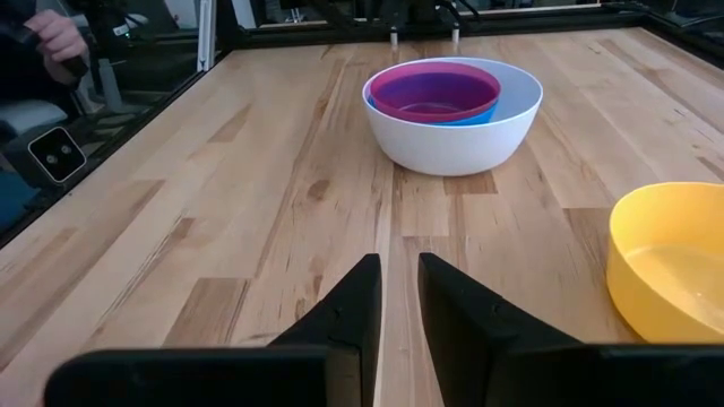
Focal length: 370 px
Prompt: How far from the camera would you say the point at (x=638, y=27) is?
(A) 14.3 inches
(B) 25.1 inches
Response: (B)

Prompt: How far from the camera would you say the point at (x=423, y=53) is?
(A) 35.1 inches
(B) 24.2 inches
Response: (B)

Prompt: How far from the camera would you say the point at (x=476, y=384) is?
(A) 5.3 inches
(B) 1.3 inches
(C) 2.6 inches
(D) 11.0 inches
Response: (C)

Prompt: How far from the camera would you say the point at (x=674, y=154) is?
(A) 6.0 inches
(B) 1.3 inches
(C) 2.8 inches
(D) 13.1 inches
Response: (D)

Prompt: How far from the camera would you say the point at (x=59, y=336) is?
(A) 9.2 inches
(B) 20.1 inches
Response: (A)

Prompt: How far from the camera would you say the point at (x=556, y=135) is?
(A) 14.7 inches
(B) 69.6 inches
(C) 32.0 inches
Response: (A)

